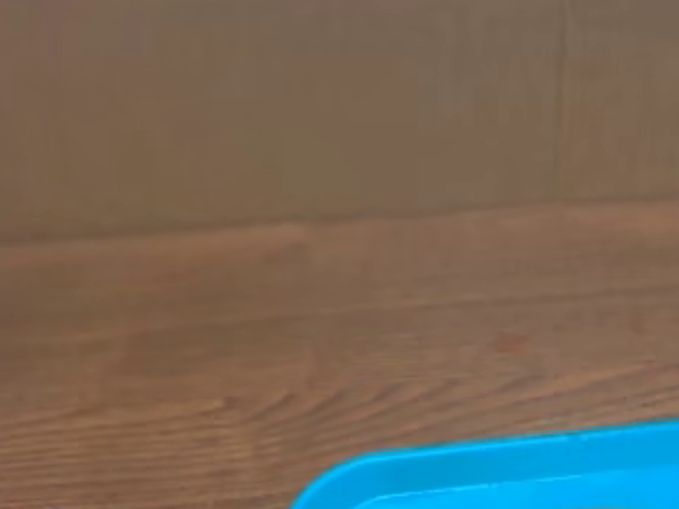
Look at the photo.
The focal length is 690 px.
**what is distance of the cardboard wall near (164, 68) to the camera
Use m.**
~0.597 m

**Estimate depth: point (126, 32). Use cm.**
~58.7 cm

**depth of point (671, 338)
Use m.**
~0.410 m

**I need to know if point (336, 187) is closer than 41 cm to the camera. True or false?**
false

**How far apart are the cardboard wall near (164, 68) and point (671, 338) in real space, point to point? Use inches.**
~17.5 in

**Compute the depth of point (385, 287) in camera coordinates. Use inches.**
~19.9 in

